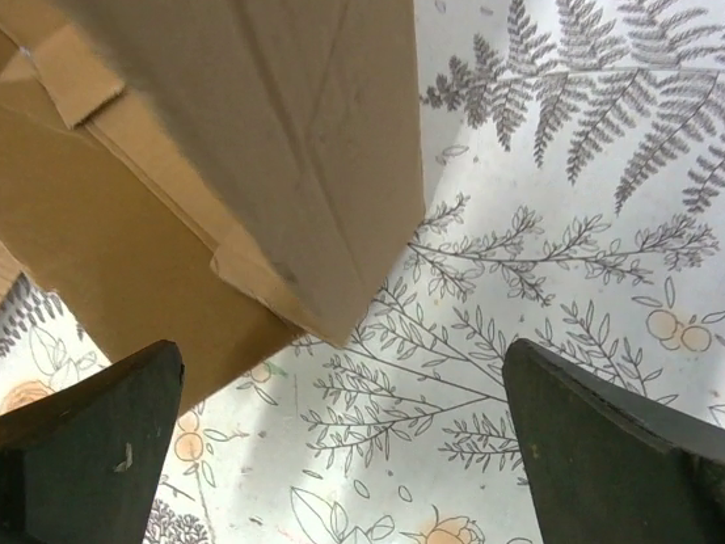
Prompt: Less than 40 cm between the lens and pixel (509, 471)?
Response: yes

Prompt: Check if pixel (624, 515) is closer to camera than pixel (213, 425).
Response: yes

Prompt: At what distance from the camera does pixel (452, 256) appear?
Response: 20.5 cm

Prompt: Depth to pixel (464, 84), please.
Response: 21.5 cm

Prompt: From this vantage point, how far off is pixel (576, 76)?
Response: 20.5 cm

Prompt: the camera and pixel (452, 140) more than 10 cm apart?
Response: yes

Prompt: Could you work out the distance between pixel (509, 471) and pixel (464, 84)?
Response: 13.9 cm

